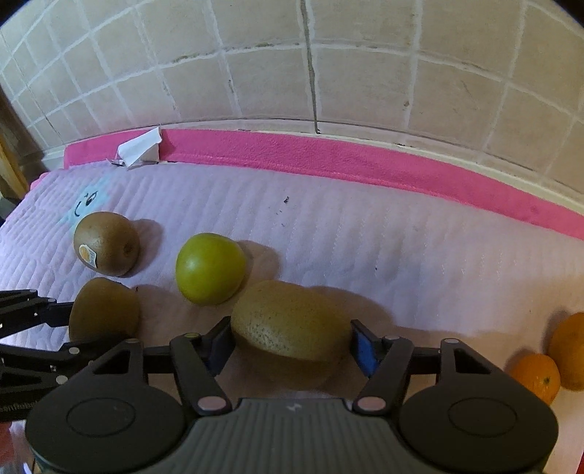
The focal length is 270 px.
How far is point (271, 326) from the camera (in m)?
0.113
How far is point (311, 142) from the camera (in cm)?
21.3
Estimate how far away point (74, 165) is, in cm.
29.4
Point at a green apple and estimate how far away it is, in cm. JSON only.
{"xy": [210, 270], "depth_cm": 15.4}
